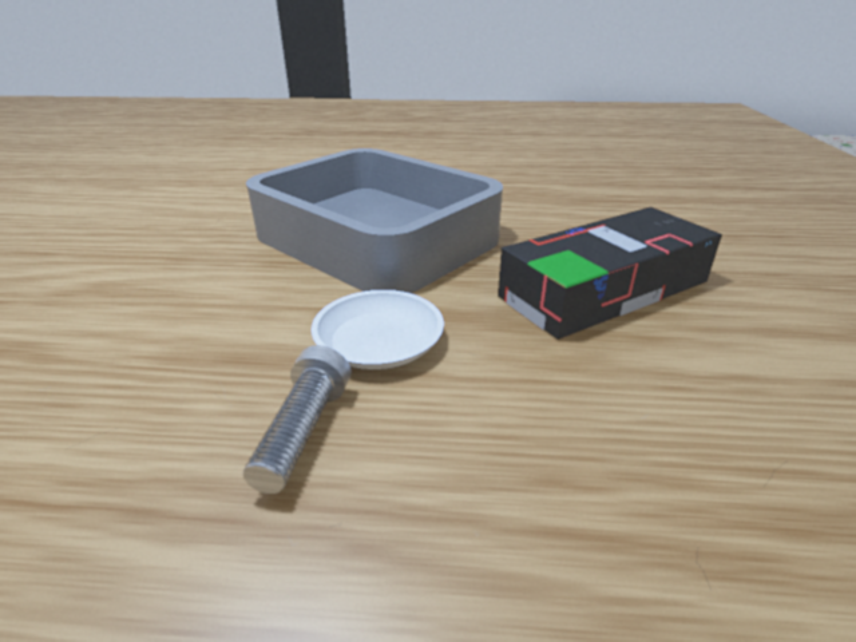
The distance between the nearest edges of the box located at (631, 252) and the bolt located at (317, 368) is 10.8 cm.
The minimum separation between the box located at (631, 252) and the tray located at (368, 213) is 4.1 cm.
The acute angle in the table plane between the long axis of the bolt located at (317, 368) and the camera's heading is 10°.
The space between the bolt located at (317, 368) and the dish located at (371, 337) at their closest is 0.6 cm.
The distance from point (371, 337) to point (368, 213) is 15.9 cm.
